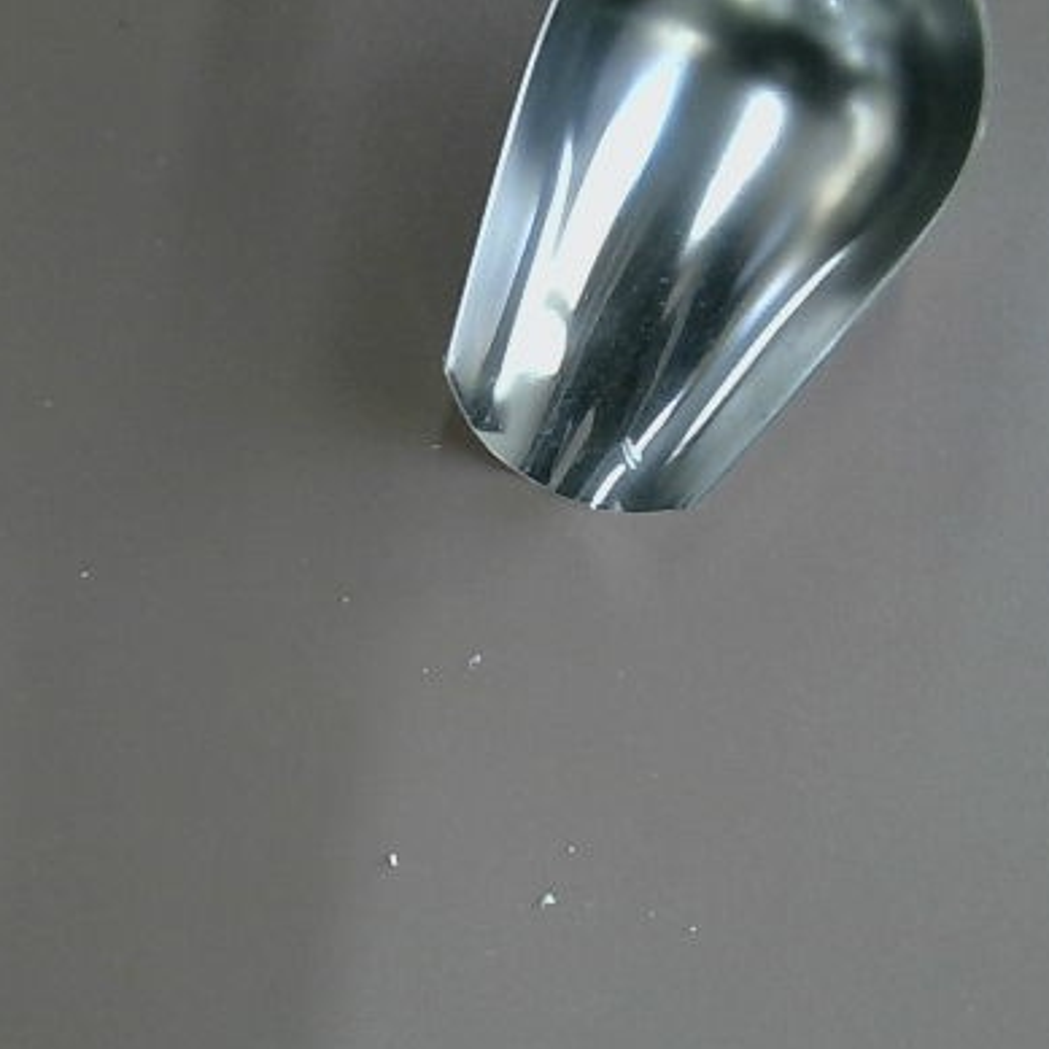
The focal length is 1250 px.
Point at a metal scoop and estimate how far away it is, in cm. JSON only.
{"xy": [751, 106], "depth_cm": 28.7}
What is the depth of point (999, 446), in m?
0.306
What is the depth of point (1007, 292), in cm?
30.5
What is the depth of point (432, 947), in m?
0.313
